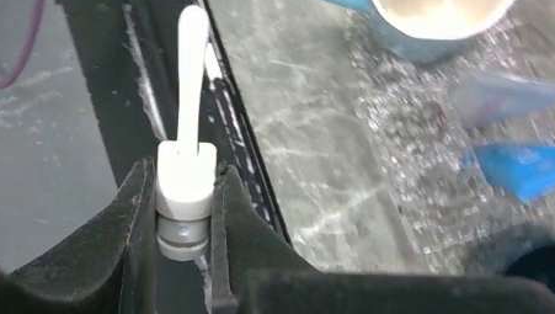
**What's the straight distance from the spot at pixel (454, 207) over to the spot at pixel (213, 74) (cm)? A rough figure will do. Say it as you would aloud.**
Twenty-one centimetres

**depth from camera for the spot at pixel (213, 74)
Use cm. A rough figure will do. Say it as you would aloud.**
Forty-four centimetres

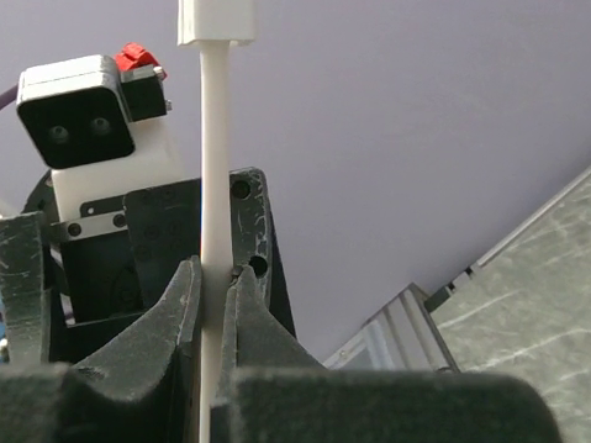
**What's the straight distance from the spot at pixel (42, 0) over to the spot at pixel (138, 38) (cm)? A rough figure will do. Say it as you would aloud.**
Twelve centimetres

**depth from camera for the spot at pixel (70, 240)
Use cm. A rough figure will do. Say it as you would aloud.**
Twenty-three centimetres

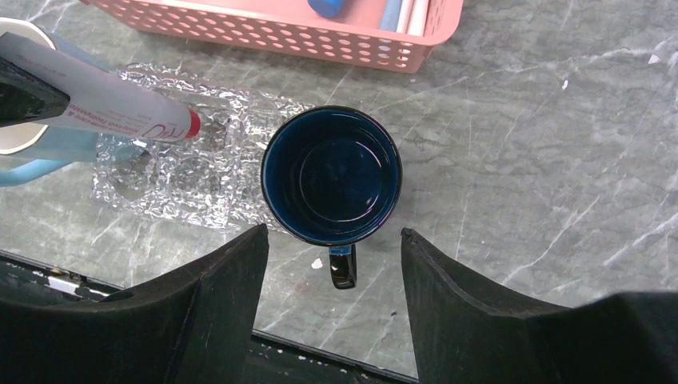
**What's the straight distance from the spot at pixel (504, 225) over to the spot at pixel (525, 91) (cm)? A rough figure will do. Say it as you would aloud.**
Twelve centimetres

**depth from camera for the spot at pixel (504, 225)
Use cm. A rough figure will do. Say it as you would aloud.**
Thirty centimetres

